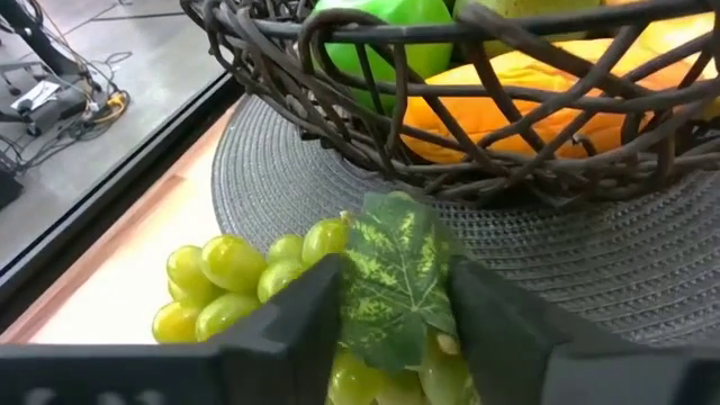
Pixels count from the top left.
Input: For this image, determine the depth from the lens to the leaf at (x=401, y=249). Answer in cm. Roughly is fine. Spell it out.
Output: Ten centimetres
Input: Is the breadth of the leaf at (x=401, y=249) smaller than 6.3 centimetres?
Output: Yes
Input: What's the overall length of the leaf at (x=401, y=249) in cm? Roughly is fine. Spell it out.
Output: Five centimetres
